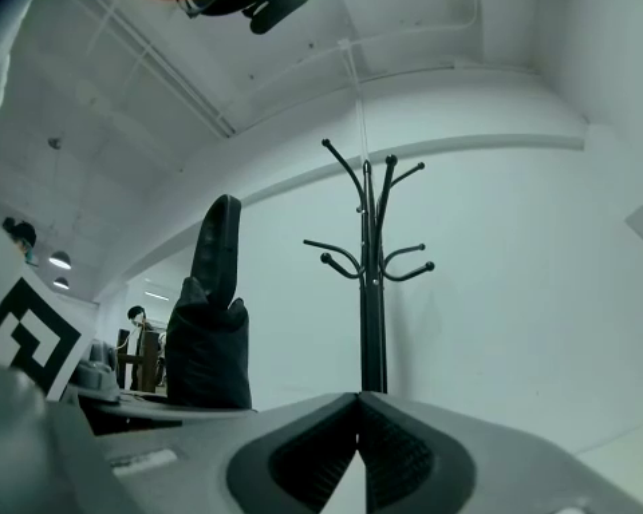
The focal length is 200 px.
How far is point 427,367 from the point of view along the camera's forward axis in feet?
1.804

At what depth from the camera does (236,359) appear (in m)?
0.145

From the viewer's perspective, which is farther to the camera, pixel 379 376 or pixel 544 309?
pixel 544 309

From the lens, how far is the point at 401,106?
1200mm

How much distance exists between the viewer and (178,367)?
12.3 cm

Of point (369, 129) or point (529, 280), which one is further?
point (369, 129)

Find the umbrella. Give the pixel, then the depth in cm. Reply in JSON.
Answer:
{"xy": [212, 309], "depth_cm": 14.5}

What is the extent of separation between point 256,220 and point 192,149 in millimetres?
2483

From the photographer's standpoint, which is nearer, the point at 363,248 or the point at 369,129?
the point at 363,248

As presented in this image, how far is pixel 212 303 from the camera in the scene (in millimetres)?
146

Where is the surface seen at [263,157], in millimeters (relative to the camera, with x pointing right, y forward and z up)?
(-497, 1651, 833)

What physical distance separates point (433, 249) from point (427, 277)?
4.91 inches

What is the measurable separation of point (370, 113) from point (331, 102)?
528 mm

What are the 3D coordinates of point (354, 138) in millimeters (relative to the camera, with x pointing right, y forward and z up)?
(187, 1227, 769)

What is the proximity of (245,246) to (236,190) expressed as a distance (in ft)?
1.965

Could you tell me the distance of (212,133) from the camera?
8.188 feet

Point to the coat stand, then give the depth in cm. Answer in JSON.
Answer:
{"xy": [367, 281], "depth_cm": 42.9}

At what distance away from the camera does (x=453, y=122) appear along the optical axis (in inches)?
37.07

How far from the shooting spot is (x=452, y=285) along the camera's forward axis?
0.634 m
